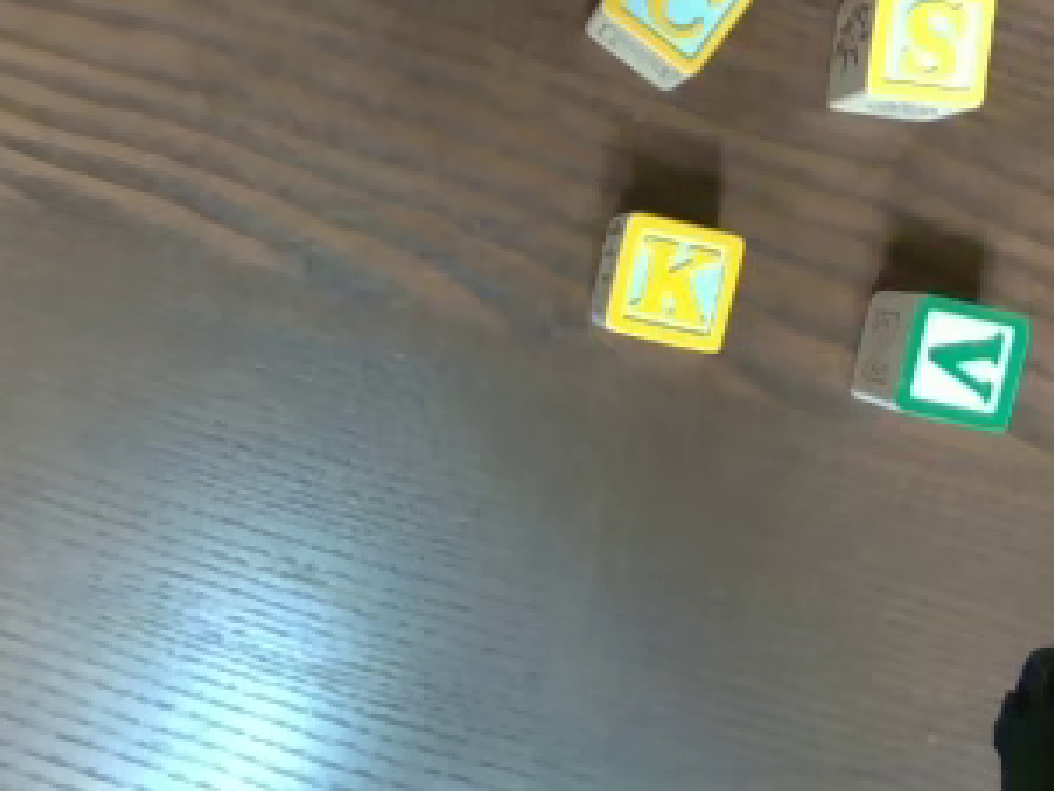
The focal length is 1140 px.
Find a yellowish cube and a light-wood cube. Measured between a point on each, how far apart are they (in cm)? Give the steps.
Yellowish cube: at (670, 274), depth ≈ 28.5 cm
Light-wood cube: at (908, 61), depth ≈ 28.3 cm
Difference in the image plane ≈ 8.0 cm
Depth difference = 28.5 - 28.3 = 0.2 cm
Straight-line distance = √(difference in the image plane² + depth difference²) = √(8.0² + 0.2²) = 8.0 cm
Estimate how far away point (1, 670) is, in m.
0.322
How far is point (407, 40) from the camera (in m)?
0.312
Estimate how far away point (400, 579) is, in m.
0.320
